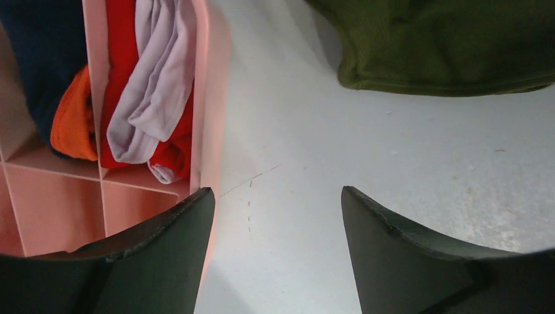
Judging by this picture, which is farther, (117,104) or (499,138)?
(499,138)

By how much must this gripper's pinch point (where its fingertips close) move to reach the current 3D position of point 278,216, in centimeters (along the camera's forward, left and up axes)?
(9.5, -0.1, -3.2)

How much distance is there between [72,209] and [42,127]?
0.101 meters

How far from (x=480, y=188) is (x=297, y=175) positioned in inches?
5.71

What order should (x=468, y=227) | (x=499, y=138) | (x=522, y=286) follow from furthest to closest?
(x=468, y=227), (x=499, y=138), (x=522, y=286)

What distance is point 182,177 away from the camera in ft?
0.537

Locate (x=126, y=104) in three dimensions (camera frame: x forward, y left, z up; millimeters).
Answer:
(138, 75, 26)

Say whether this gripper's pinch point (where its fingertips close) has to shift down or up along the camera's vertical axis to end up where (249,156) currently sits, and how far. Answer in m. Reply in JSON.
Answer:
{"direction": "up", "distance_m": 0.020}

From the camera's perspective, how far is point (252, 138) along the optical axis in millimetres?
220

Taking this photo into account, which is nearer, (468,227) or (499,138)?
(499,138)

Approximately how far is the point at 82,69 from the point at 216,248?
0.182 metres

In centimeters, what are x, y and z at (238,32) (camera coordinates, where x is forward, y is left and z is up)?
(19.2, 2.8, 8.5)

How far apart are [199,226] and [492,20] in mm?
205

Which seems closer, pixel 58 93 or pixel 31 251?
pixel 58 93

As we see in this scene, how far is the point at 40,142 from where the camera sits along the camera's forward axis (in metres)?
0.180

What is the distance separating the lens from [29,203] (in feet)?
0.610

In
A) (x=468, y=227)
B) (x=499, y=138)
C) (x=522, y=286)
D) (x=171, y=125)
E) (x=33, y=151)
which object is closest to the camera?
(x=522, y=286)

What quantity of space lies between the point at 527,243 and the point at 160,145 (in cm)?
29.8

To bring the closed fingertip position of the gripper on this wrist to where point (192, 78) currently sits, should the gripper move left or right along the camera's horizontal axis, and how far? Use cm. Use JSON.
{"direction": "left", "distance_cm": 4.0}

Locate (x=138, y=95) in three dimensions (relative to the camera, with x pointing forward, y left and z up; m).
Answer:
(0.138, 0.069, 0.031)

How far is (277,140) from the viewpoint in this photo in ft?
0.718

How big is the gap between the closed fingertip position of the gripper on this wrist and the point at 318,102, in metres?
0.087

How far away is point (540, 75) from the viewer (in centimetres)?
17.4

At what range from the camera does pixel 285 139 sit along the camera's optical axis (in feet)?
0.715

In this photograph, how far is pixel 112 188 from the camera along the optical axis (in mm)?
174

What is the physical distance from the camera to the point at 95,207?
0.817 ft

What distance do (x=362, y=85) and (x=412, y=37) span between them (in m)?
0.042
